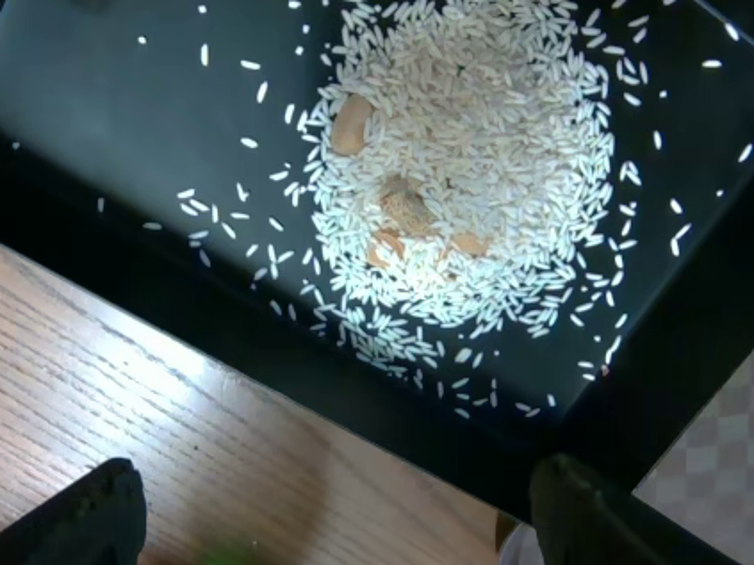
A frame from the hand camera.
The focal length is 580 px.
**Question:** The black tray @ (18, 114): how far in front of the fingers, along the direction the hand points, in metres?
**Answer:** 0.128 m.

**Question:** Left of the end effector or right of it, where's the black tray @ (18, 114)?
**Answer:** Left, no doubt.

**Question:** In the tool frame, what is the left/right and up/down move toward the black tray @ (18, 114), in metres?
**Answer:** It's 0.106 m left and 0.038 m up in the gripper's frame.

